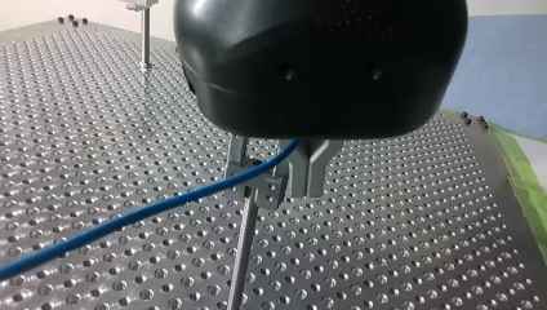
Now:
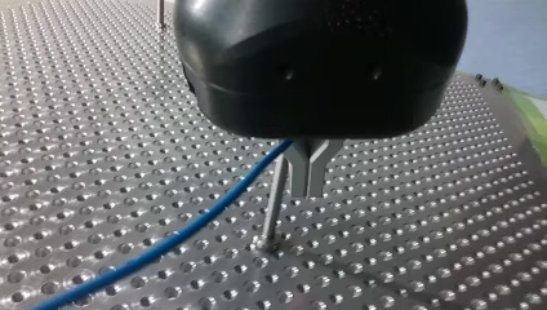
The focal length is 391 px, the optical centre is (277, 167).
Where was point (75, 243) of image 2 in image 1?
out of view
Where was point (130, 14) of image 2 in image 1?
[116, 53]
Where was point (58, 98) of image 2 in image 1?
[32, 153]
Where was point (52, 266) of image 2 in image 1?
out of view
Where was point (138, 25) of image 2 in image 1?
[123, 64]
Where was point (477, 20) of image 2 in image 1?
[464, 53]
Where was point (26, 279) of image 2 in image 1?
out of view
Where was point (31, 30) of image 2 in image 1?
[13, 73]
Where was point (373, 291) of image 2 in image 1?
out of view
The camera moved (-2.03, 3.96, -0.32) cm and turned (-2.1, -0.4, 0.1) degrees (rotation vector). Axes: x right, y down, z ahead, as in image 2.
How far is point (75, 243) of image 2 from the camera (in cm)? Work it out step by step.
Same point in image 1: out of view, so can't triangulate
Estimated depth: about 23.7 cm
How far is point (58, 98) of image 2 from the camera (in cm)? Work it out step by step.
Same point in image 1: (32, 153)
Lens distortion: small
With the camera's turn undone = (32, 153) rotated by (2.1, 0.4, -0.1) degrees = (35, 139)
Disparity in y = 139 - 98 = 41 px
Pixels from centre = 139 - 167 = -28 px
Depth = (focal length * move down - pixels from centre * move ahead) / disparity = (391 * 3.96 - (-28) * (-0.32)) / 41 = (1548.36 - 8.96) / 41 = 1539.4 / 41 = 37.5 cm
